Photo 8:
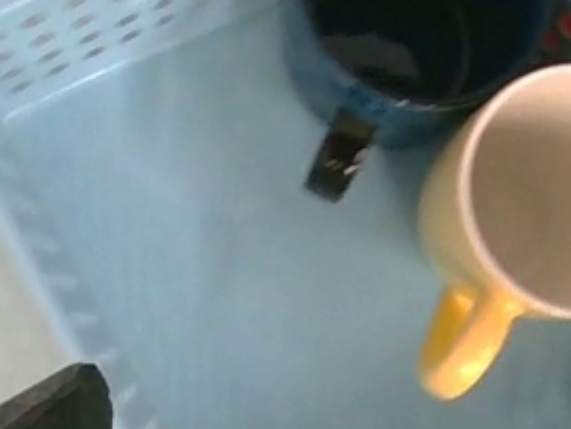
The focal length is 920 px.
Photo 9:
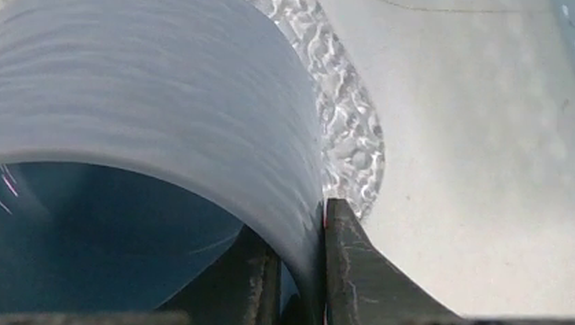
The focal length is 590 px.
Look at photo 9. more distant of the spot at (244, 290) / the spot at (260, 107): spot at (260, 107)
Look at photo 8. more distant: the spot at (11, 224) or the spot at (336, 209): spot at (336, 209)
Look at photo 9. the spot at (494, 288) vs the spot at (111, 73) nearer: spot at (111, 73)
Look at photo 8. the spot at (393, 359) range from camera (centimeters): 37.0
